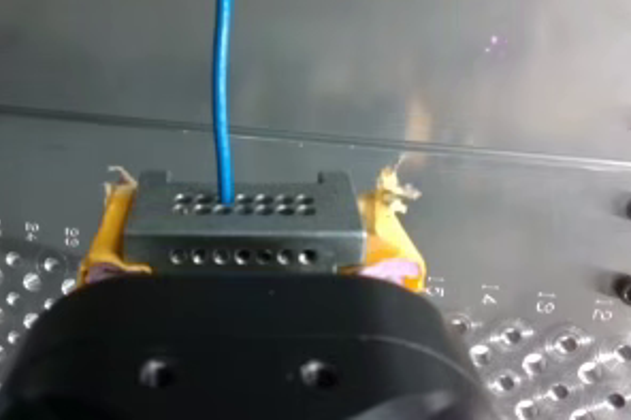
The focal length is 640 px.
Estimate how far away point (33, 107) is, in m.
0.286
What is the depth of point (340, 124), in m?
0.251
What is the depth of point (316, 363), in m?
0.075
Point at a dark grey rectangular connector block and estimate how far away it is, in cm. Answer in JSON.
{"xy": [288, 229], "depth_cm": 11.1}
